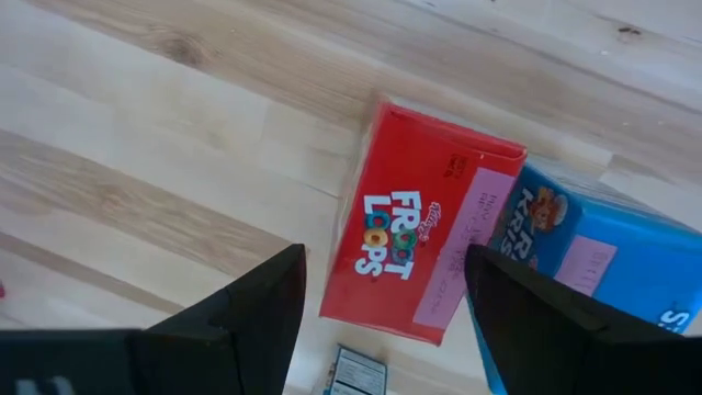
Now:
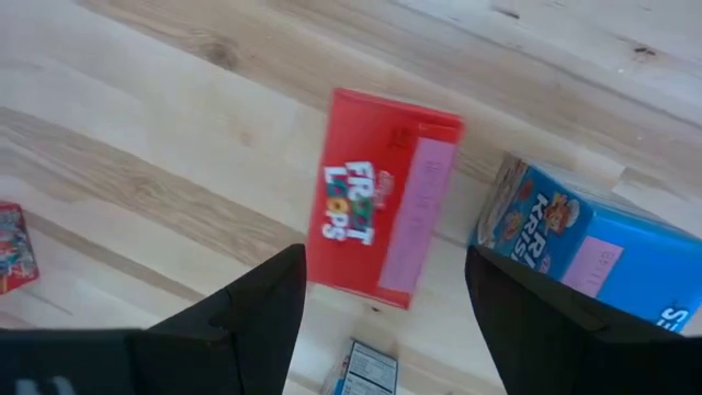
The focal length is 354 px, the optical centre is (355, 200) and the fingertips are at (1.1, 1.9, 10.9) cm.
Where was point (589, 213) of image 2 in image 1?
[578, 210]
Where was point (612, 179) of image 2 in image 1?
[599, 167]
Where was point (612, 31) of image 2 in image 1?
[594, 10]
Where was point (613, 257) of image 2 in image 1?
[606, 257]
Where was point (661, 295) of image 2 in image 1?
[660, 298]
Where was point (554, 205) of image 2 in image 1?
[540, 201]
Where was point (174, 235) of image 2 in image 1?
[146, 245]
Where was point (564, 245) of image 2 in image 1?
[552, 245]
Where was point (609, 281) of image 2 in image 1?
[603, 284]
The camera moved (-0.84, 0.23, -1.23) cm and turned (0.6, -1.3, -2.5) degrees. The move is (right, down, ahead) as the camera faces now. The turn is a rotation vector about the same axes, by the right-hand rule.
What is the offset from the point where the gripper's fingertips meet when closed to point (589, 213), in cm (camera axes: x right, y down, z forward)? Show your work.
Match in image 1: (578, 210)
Lens distortion: small
With the camera's turn undone = (578, 210) rotated by (-0.6, 1.3, 2.5) degrees = (589, 224)
Disparity in y = 224 - 213 = 11 px
Pixels from centre = 224 - 200 = 24 px
Depth = (focal length * move down - pixels from centre * move ahead) / disparity = (354 * 0.23 - 24 * (-1.23)) / 11 = (81.42 - (-29.52)) / 11 = 110.94 / 11 = 10.1 cm
Right of the camera = (x - centre x) * depth / focal length = (589 - 355) * 10.1 / 354 = 6.7 cm
Down from the camera = (y - centre y) * depth / focal length = (213 - 200) * 10.1 / 354 = 0.4 cm
From the fingertips = (right, down, depth) - fingertips = (6.7, 0.4, 10.1) - (1.1, 1.9, 10.9) = (5.6, -1.5, -0.8) cm
Is that point where the fingertips would close? no
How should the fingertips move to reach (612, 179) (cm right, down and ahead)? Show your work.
Match in image 1: (599, 167)
Lens distortion: small
With the camera's turn undone = (599, 167) rotated by (-0.6, 1.3, 2.5) degrees = (612, 181)
Disparity in y = 181 - 179 = 2 px, too small to triangulate
Depth: about 21.5 cm
Right of the camera: about 15.8 cm
Down from the camera: about -1.3 cm
From the fingertips = (right, down, depth) - fingertips = (15.8, -1.3, 21.5) - (1.1, 1.9, 10.9) = (14.7, -3.2, 10.6) cm
Is that point where the fingertips would close? no
